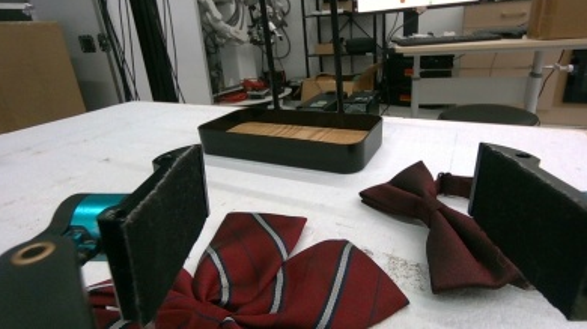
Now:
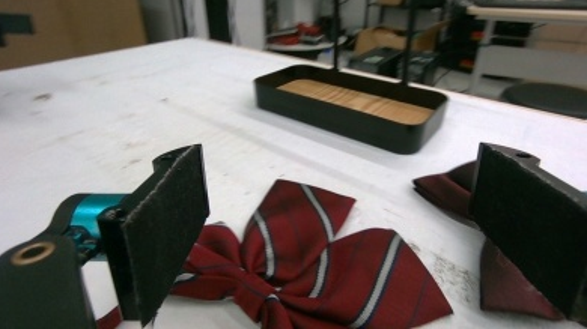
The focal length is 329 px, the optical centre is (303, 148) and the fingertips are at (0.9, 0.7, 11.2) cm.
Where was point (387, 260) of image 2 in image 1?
[341, 267]
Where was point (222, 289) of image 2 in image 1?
[175, 324]
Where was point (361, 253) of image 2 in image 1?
[316, 265]
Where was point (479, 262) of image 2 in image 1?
[426, 252]
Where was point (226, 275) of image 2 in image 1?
[178, 307]
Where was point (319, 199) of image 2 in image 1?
[271, 223]
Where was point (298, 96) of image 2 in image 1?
[245, 136]
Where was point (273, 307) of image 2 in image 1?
[230, 327]
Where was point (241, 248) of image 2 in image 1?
[194, 282]
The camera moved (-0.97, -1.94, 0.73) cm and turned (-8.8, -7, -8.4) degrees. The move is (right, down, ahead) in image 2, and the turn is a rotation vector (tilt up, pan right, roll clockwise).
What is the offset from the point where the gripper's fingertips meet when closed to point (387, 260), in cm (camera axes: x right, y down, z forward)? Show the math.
Same point in image 1: (341, 267)
Lens distortion: small
Without the rotation = (341, 267) rotated by (8.8, 7, 8.4) degrees = (366, 221)
Parallax in y = 221 - 260 = -39 px
Pixels from centre = 221 - 148 = 73 px
Depth = (focal length * move down - pixels from centre * move ahead) / parallax = (329 * (-1.94) - 73 * 0.73) / (-39) = (-638.26 - 53.29) / (-39) = -691.55 / (-39) = 17.7 cm
Right of the camera = (x - centre x) * depth / focal length = (387 - 303) * 17.7 / 329 = 4.5 cm
Down from the camera = (y - centre y) * depth / focal length = (260 - 148) * 17.7 / 329 = 6.0 cm
Offset = (right, down, depth) - fingertips = (4.5, 6.0, 17.7) - (0.9, 0.7, 11.2) = (3.6, 5.3, 6.5) cm
Would closing now pinch that exact spot? no
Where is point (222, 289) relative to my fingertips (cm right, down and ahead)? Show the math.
Same point in image 1: (175, 324)
Lens distortion: small
Without the rotation = (175, 324) rotated by (8.8, 7, 8.4) degrees = (207, 243)
Parallax in y = 243 - 289 = -46 px
Pixels from centre = 243 - 148 = 95 px
Depth = (focal length * move down - pixels from centre * move ahead) / parallax = (329 * (-1.94) - 95 * 0.73) / (-46) = (-638.26 - 69.35) / (-46) = -707.61 / (-46) = 15.4 cm
Right of the camera = (x - centre x) * depth / focal length = (222 - 303) * 15.4 / 329 = -3.8 cm
Down from the camera = (y - centre y) * depth / focal length = (289 - 148) * 15.4 / 329 = 6.6 cm
Offset = (right, down, depth) - fingertips = (-3.8, 6.6, 15.4) - (0.9, 0.7, 11.2) = (-4.7, 5.9, 4.2) cm
Would closing now pinch that exact spot? no
